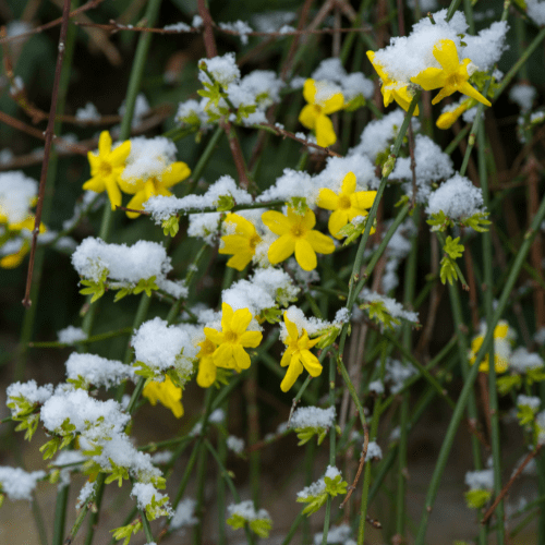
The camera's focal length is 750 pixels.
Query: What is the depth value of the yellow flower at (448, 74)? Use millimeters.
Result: 244 millimeters.
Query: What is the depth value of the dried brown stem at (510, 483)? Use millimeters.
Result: 309 millimeters.
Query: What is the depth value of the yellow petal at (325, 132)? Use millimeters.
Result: 330 millimeters.
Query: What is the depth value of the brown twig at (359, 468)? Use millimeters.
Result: 248 millimeters.
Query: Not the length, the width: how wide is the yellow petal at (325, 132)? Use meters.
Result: 0.007 meters.
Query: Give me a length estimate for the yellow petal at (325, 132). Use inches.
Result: 0.6 inches.
